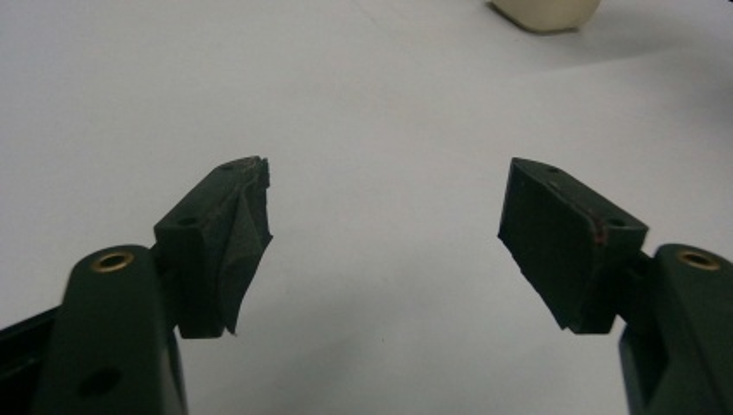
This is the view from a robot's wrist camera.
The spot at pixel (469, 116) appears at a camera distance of 236 millimetres.
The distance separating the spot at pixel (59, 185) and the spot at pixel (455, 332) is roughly 174 millimetres.
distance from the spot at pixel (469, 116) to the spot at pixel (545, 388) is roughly 160 millimetres
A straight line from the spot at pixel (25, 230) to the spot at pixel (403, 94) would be 201 millimetres long.
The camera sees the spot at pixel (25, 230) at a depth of 142 millimetres.
